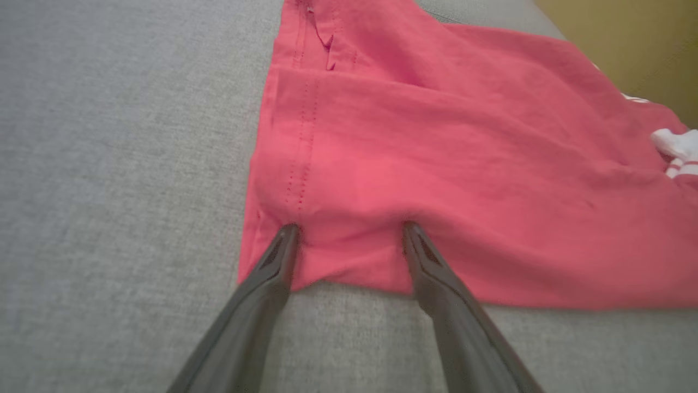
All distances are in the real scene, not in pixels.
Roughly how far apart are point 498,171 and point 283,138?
9.9cm

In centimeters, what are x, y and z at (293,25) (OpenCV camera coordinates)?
(-3.5, -11.7, 16.8)

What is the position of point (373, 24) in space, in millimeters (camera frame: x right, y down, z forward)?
(15, -113, 162)

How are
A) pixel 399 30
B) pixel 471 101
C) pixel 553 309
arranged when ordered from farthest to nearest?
pixel 399 30, pixel 471 101, pixel 553 309

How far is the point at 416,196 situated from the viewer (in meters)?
0.11

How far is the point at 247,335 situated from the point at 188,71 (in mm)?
130

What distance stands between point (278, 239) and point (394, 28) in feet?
0.47

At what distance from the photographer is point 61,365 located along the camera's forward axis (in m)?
0.07

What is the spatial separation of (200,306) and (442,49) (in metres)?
0.19

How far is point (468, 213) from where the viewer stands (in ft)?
0.37

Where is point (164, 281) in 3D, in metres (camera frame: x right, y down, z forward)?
(-0.057, 0.023, 0.081)

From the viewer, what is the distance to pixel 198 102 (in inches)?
4.66

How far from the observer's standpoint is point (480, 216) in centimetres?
11.3

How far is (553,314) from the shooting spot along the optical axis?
0.11m

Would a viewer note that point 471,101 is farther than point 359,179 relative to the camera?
Yes

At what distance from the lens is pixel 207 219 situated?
9.3cm

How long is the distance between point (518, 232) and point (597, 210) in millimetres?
63

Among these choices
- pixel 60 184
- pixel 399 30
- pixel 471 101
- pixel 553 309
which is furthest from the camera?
pixel 399 30

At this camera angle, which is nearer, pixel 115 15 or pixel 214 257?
pixel 214 257

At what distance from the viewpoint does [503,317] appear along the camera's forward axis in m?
0.10

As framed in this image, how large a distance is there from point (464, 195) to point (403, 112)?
0.05 m

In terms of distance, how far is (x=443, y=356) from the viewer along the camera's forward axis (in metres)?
0.07
